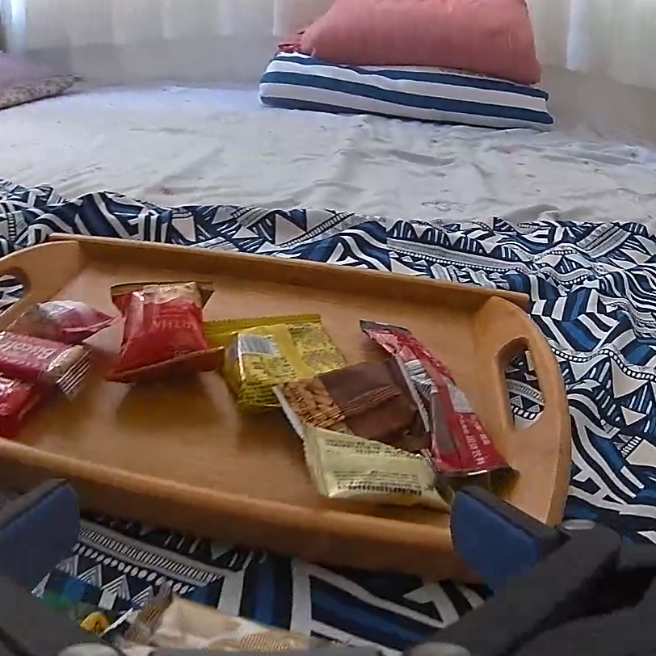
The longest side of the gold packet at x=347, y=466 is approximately 0.06 m.
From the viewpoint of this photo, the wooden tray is 0.28 m away.
